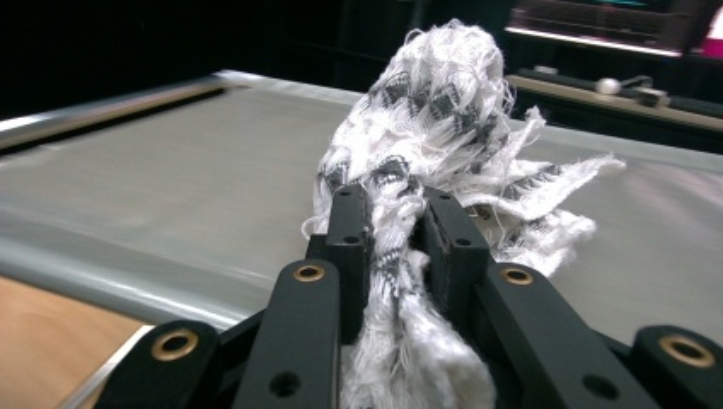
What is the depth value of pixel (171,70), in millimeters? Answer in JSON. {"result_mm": 1267}
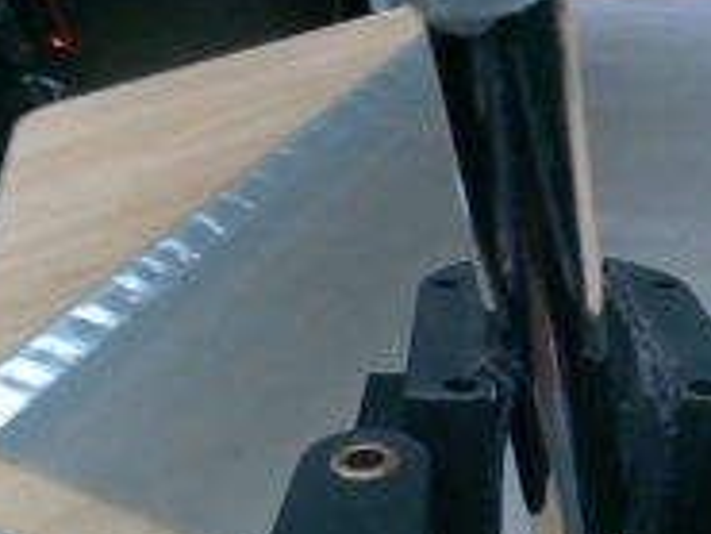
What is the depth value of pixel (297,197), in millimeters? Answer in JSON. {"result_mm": 397}
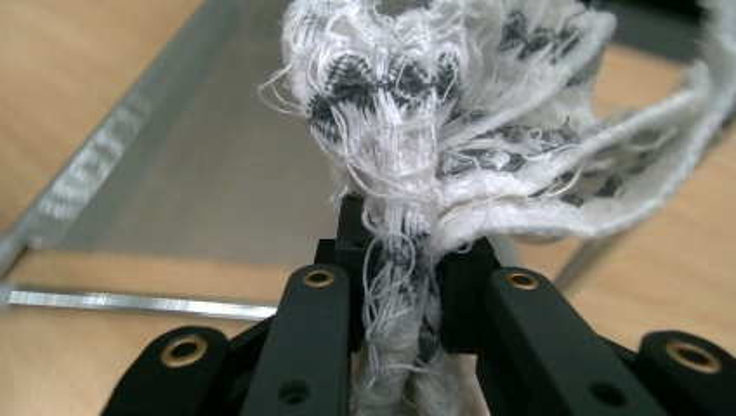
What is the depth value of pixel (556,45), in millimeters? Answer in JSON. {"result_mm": 90}
